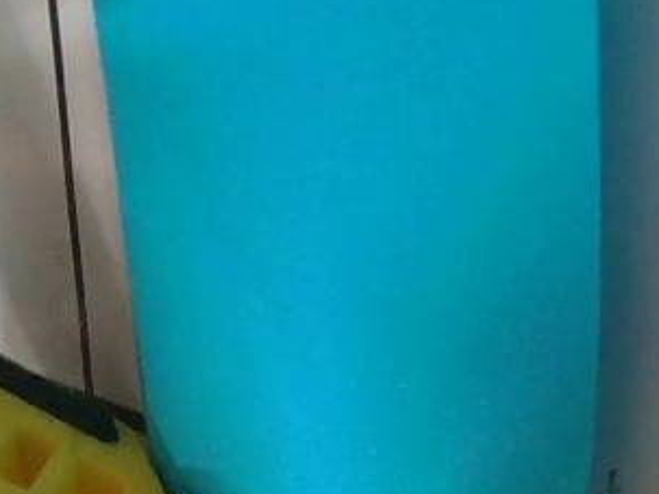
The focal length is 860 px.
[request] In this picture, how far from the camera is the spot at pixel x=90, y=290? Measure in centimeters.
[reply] ~17.4 centimeters
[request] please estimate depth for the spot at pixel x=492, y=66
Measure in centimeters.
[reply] ~8.4 centimeters
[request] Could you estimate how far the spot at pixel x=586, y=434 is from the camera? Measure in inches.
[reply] ~3.2 inches
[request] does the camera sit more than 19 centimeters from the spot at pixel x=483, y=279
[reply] nope
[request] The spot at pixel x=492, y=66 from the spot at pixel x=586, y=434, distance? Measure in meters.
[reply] ~0.037 meters
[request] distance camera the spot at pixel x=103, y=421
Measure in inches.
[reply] ~6.0 inches
